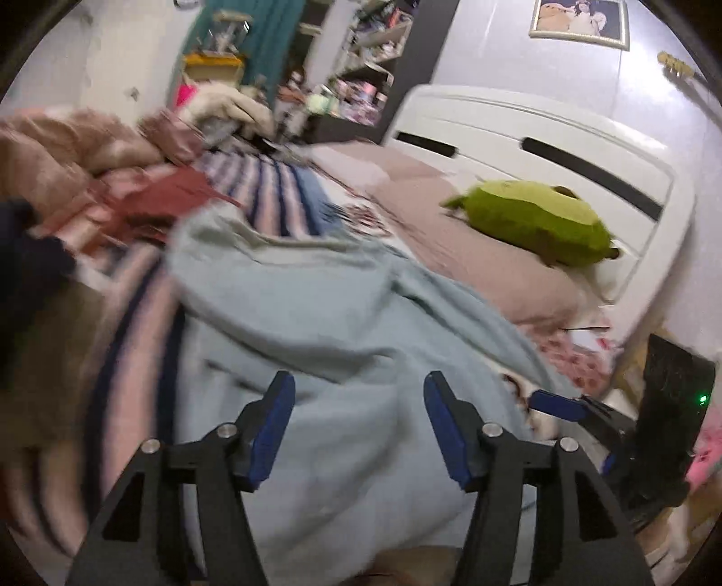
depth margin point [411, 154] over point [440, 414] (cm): 113.5
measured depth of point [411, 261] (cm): 47.3
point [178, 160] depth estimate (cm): 76.5
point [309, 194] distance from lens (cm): 77.0
